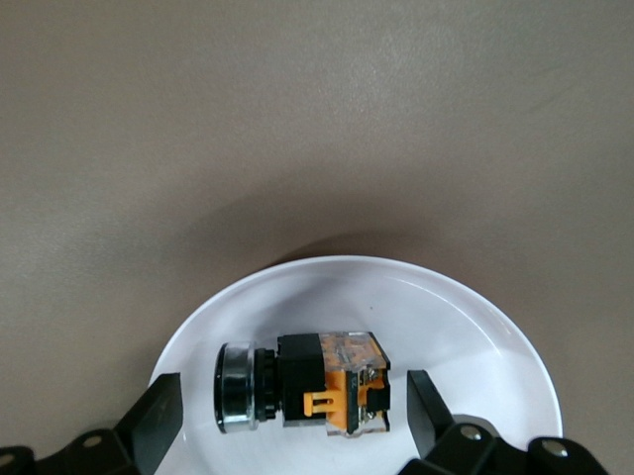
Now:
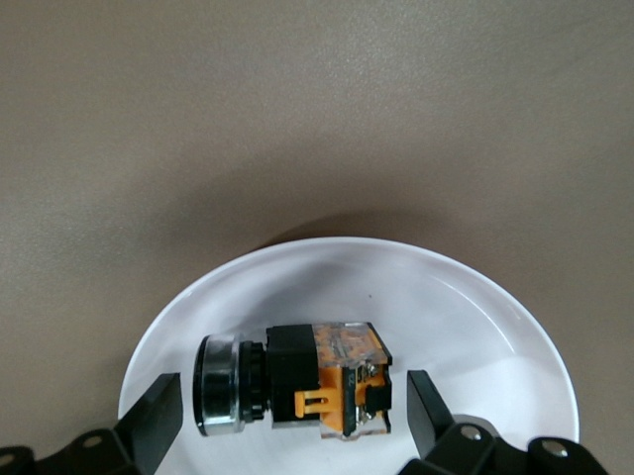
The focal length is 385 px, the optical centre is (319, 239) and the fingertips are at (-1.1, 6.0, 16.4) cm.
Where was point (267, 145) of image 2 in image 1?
[279, 173]
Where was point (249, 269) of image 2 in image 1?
[262, 284]
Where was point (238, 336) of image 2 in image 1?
[252, 344]
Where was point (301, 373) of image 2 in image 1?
[309, 376]
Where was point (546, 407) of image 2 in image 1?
[531, 406]
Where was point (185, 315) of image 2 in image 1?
[206, 325]
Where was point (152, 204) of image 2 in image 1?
[175, 225]
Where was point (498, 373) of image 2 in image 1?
[488, 375]
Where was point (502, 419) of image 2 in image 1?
[494, 416]
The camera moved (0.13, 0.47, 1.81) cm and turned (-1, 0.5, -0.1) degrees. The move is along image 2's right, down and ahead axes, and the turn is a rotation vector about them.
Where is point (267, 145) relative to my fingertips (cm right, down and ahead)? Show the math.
Same point in image 1: (279, 173)
Lens distortion: small
Corrected for the turn = (279, 173) rotated by (1, -0.5, 0.1) degrees = (276, 166)
Shift in y = 166 - 145 = 21 px
Pixels from centre = 166 - 239 = -73 px
Depth = (focal length · move down - pixels from centre · move ahead) / shift = (385 · 0.47 - (-73) · 1.81) / 21 = (180.95 - (-132.13)) / 21 = 313.08 / 21 = 14.9 cm
Right of the camera = (x - centre x) · depth / focal length = (267 - 319) · 14.9 / 385 = -2.0 cm
Down from the camera = (y - centre y) · depth / focal length = (145 - 239) · 14.9 / 385 = -3.6 cm
Offset = (right, down, depth) - fingertips = (-2.0, -3.6, 14.9) - (-1.1, 6.0, 16.4) = (-0.9, -9.6, -1.5) cm
Would the fingertips close on that exact spot? no
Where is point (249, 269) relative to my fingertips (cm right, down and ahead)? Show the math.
Same point in image 1: (262, 284)
Lens distortion: small
Corrected for the turn = (262, 284) rotated by (1, -0.5, 0.1) degrees = (259, 277)
Shift in x = 259 - 249 = 10 px
Pixels from centre = 259 - 319 = -60 px
Depth = (focal length · move right - pixels from centre · move ahead) / shift = (385 · 0.13 - (-60) · 1.81) / 10 = (50.05 - (-108.6)) / 10 = 158.65 / 10 = 15.9 cm
Right of the camera = (x - centre x) · depth / focal length = (249 - 319) · 15.9 / 385 = -2.9 cm
Down from the camera = (y - centre y) · depth / focal length = (269 - 239) · 15.9 / 385 = 1.2 cm
Offset = (right, down, depth) - fingertips = (-2.9, 1.2, 15.9) - (-1.1, 6.0, 16.4) = (-1.8, -4.8, -0.5) cm
Would the fingertips close on that exact spot? no
